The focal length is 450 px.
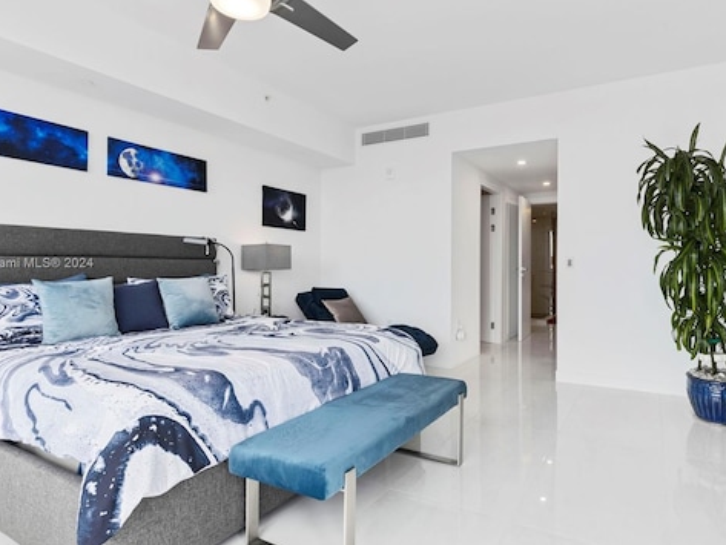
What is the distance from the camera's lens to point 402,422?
79.4 inches

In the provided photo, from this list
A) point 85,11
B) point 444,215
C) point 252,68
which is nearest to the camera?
point 85,11

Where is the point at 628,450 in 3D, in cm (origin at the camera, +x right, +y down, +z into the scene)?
(166, 111, 276)

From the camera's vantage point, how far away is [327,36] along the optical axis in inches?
100

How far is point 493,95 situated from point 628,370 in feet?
9.71

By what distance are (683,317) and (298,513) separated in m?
3.02

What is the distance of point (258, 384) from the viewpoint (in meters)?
2.07

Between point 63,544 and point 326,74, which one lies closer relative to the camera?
point 63,544

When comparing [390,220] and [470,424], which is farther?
[390,220]

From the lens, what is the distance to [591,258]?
13.9 feet

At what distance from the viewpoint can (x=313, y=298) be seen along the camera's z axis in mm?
5251

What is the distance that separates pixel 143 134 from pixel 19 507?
293 cm

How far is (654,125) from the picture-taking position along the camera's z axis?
3.92 metres

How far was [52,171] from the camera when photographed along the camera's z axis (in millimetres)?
3331

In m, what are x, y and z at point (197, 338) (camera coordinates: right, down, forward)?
(-1.01, 0.40, 2.86)

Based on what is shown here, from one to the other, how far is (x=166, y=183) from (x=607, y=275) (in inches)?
161

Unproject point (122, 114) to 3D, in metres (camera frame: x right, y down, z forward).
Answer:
(-1.92, -1.27, 3.74)

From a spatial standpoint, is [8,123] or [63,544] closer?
[63,544]

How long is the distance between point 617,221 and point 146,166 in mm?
4211

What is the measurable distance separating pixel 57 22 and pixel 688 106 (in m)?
4.83

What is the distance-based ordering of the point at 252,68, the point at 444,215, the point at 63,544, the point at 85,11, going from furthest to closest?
the point at 444,215, the point at 252,68, the point at 85,11, the point at 63,544

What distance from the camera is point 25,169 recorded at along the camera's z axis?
3.19m

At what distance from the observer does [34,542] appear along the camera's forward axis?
5.98ft
